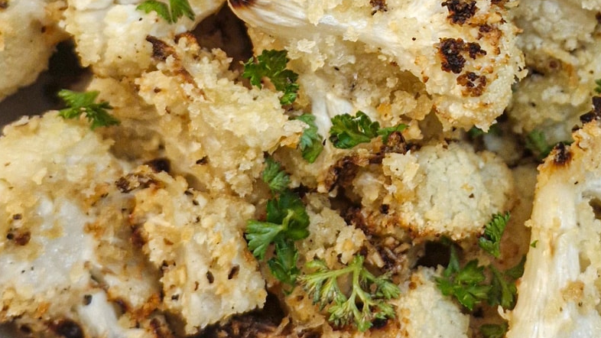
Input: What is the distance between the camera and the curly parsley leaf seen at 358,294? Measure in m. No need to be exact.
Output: Around 0.21 m
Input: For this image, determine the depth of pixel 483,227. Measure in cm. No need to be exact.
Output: Around 22 cm
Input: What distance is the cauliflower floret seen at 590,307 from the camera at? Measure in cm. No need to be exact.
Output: Around 21 cm
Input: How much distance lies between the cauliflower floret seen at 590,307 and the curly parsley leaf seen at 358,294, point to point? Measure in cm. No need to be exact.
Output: Around 4 cm
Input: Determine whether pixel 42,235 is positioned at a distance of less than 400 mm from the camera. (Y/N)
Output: Y
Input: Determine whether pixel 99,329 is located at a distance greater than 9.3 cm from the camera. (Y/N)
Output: Y
